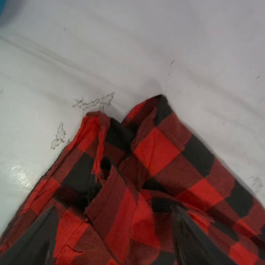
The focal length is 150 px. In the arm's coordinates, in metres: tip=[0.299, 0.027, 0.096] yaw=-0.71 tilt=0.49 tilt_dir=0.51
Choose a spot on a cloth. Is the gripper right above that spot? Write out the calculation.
Cloth: pixel (155, 149)
Spot straight below the gripper: (103, 177)
Error right in the picture ~ 0.055 m
Error up in the picture ~ 0.031 m
Picture right, in the arm's axes = (cos(yaw), sin(yaw)) = (cos(-0.71), sin(-0.71)) = (0.758, -0.652)
Picture up, in the arm's axes = (-sin(yaw), cos(yaw)) = (0.652, 0.758)
Move = error right * picture right + error up * picture up = 0.055 * (0.758, -0.652) + 0.031 * (0.652, 0.758) = (0.062, -0.012) m
Goal = tip + move = (0.299, 0.027) + (0.062, -0.012) = (0.361, 0.015) m
Distance to move = sqrt(0.062**2 + (-0.012)**2) = 0.063 m
Lined up (within 0.02 m)? 0.063 >= 0.02, so no
